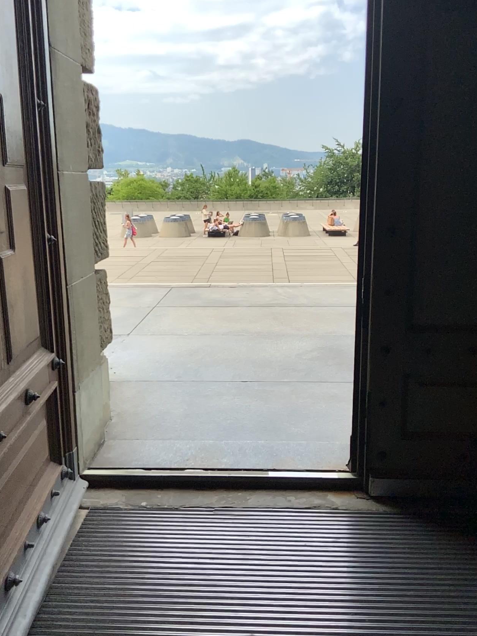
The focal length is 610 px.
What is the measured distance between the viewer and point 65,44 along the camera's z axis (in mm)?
2600

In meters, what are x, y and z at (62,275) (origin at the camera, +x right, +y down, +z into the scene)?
(-0.76, -0.18, 2.61)

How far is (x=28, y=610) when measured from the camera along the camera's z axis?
199 centimetres

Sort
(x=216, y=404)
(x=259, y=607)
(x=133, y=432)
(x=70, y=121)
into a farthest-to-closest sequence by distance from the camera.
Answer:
(x=216, y=404)
(x=133, y=432)
(x=70, y=121)
(x=259, y=607)

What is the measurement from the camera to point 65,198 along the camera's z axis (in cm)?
264

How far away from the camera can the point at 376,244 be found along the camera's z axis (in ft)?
8.63

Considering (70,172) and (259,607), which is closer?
(259,607)

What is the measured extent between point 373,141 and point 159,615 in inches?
78.6

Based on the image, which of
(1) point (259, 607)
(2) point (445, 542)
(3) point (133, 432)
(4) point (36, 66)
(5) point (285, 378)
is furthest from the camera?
(5) point (285, 378)

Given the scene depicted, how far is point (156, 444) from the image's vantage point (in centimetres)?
333

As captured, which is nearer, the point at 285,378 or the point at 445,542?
the point at 445,542

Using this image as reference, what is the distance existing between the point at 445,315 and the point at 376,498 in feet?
2.94

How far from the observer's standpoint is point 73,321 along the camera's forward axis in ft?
9.20

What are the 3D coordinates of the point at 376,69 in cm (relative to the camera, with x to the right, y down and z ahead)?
(56, -100, 245)

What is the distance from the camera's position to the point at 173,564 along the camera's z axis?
236 cm

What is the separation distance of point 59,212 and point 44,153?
10.9 inches

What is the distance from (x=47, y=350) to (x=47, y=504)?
62 centimetres

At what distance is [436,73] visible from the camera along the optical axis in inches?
97.2

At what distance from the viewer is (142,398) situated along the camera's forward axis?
4019mm

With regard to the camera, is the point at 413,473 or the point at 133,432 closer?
the point at 413,473

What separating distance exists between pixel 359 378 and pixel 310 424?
34.9 inches

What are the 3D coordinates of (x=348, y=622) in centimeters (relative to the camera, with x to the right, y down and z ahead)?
(37, 102, 206)

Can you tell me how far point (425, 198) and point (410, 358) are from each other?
0.71 m
